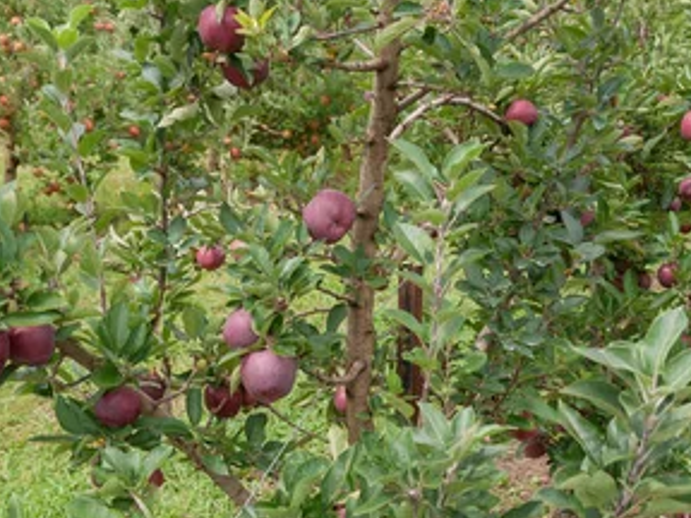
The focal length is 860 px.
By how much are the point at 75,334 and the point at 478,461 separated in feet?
2.18

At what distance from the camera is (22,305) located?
1.17 meters

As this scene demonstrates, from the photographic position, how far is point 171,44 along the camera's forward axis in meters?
1.44

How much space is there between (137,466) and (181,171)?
2.09ft

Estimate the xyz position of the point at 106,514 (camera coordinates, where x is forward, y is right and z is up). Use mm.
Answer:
(1176, -323, -348)

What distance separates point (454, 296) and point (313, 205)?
301 centimetres

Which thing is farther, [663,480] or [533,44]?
[533,44]

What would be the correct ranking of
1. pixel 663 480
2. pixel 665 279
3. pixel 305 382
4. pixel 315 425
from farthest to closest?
pixel 315 425
pixel 665 279
pixel 305 382
pixel 663 480

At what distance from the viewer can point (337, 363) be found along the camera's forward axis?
1747 mm

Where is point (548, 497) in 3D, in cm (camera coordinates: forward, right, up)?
(123, 30, -35)

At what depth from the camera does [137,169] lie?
155 cm

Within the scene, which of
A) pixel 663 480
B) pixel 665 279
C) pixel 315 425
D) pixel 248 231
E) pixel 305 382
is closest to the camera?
pixel 663 480

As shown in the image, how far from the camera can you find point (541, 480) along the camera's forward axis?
11.4 feet

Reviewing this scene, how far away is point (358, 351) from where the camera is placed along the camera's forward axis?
166 centimetres

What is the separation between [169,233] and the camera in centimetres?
157

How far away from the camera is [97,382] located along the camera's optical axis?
4.35 ft

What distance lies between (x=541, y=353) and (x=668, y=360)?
2.01 feet

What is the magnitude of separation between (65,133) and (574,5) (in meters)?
1.38

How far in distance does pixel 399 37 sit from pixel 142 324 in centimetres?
60

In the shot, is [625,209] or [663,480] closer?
[663,480]

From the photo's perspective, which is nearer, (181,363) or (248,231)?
(248,231)

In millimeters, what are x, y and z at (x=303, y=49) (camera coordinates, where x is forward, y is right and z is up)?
(1419, -66, 341)

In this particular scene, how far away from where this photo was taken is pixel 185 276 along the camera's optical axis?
178cm
